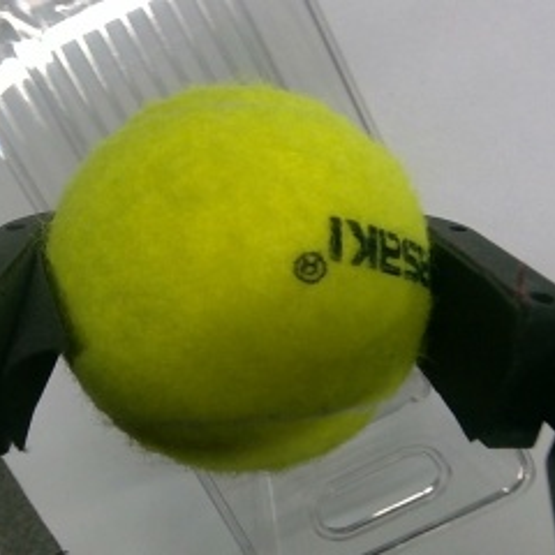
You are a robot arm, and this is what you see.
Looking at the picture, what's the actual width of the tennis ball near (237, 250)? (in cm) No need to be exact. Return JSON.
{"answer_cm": 7}

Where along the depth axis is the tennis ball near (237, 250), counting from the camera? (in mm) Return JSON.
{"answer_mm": 74}

